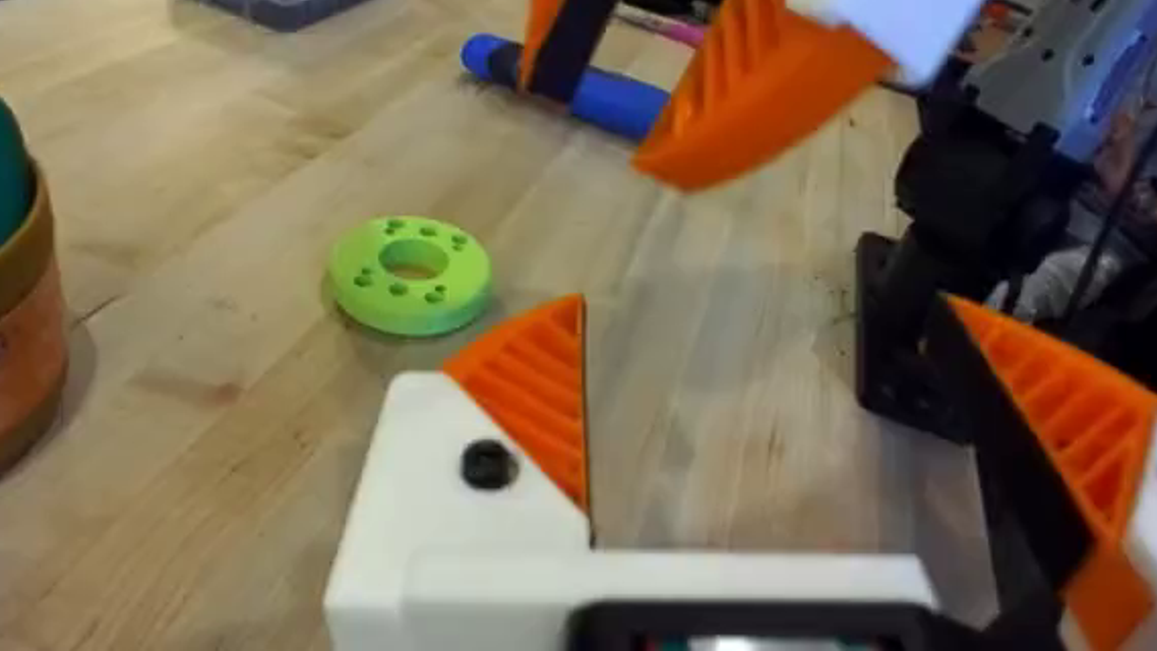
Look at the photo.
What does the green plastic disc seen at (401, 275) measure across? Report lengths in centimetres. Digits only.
8.5

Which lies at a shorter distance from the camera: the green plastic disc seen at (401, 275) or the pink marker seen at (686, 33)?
green plastic disc

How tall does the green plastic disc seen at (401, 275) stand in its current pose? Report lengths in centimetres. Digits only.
2.2

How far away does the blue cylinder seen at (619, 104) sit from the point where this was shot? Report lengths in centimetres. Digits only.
61.7

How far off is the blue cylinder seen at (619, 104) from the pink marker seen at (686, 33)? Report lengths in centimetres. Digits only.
31.0

